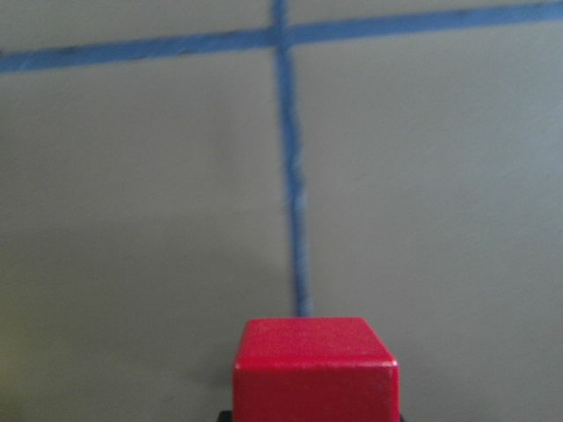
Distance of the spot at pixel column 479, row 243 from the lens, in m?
~0.212m
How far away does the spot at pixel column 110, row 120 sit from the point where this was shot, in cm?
~19.8cm
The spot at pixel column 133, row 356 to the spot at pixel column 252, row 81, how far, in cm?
~14.8cm
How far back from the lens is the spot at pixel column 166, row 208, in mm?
~198mm
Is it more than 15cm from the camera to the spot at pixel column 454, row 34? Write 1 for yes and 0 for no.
1
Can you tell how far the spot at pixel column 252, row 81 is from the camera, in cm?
~20.2cm
